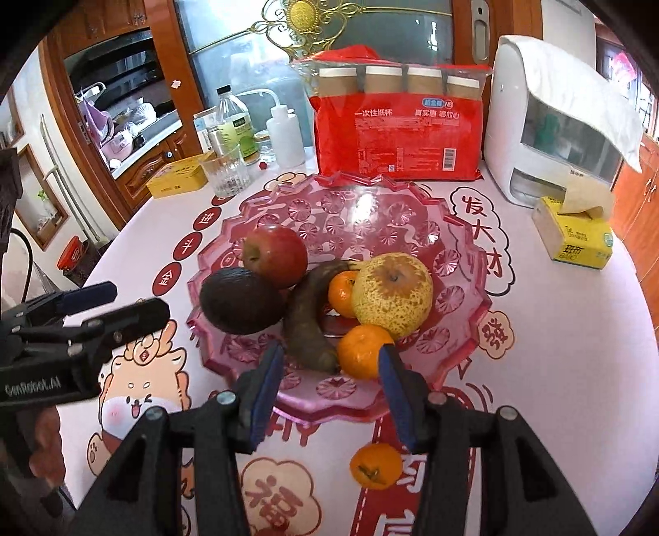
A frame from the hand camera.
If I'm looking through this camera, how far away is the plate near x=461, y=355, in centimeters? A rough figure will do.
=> roughly 15 cm
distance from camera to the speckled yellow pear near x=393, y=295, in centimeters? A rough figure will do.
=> roughly 17 cm
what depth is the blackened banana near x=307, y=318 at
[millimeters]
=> roughly 211 mm
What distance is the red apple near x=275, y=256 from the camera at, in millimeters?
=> roughly 218 mm
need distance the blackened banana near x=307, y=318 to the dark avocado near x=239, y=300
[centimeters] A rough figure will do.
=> roughly 6 cm
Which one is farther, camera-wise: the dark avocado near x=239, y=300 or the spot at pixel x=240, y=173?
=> the spot at pixel x=240, y=173
